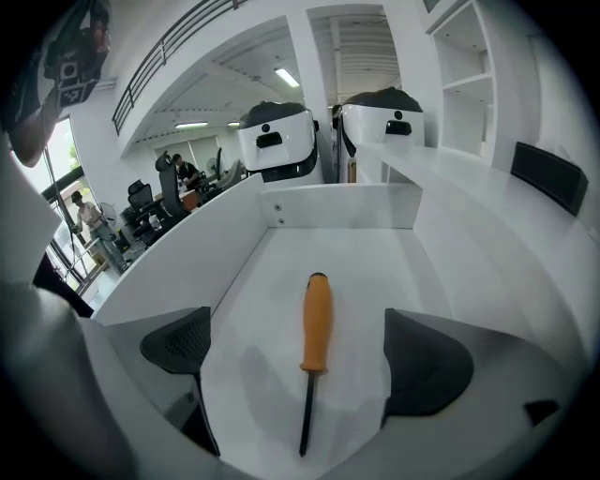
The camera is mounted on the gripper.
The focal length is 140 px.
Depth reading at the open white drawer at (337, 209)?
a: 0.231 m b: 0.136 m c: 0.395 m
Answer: a
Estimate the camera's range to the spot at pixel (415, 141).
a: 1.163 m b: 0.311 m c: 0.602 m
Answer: c
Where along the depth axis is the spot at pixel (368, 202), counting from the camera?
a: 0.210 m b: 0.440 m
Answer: a
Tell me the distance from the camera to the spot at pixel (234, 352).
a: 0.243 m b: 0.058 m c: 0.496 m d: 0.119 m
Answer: d
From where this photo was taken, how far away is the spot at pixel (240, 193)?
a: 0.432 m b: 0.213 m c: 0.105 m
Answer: b
